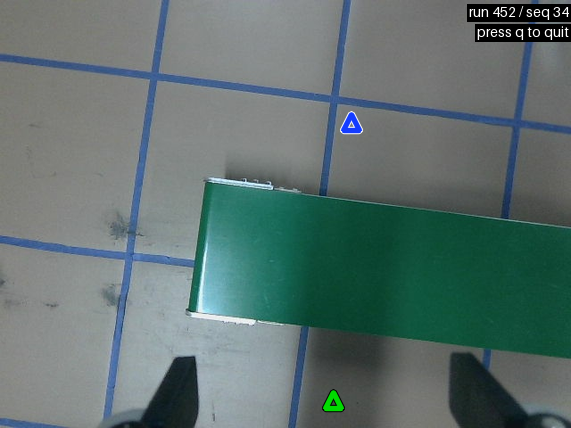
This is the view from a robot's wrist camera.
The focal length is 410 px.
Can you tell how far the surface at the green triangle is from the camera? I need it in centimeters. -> 53.9 centimetres
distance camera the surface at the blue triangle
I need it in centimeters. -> 54.7 centimetres
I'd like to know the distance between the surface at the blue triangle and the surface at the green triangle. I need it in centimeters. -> 36.6 centimetres
